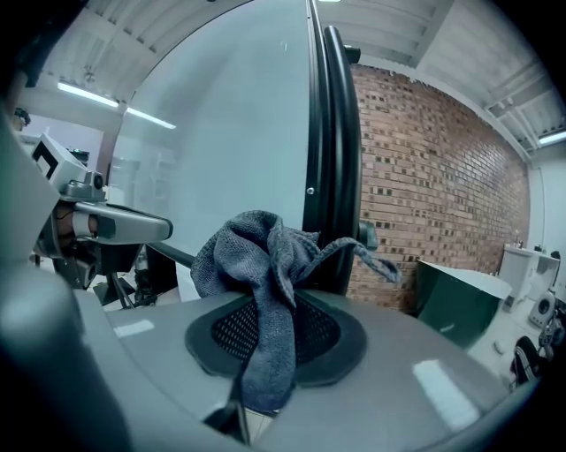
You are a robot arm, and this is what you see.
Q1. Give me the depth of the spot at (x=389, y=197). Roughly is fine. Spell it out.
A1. seven hundred fifty-one millimetres

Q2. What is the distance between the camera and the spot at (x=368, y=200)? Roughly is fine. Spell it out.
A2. seven hundred eighty-five millimetres

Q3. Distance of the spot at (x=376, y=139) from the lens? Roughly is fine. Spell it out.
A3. seven hundred thirty-three millimetres

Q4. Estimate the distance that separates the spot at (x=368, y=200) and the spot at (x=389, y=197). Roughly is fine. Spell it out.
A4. one hundred sixty-three millimetres

